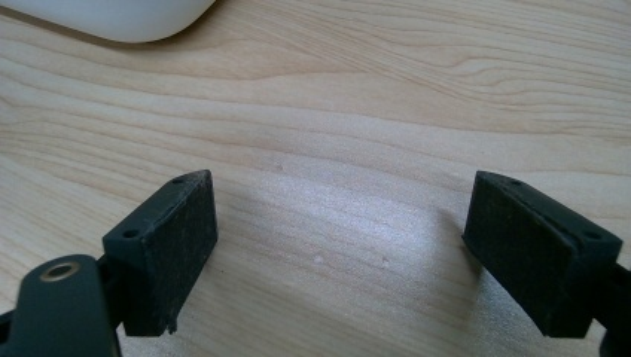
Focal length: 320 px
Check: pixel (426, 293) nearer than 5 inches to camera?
Yes.
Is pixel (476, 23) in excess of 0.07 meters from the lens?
Yes.
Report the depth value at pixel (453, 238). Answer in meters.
0.104 meters.
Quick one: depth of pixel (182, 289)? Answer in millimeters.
72 millimeters.
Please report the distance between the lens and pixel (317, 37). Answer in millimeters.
143 millimeters.
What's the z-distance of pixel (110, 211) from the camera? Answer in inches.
4.2 inches.
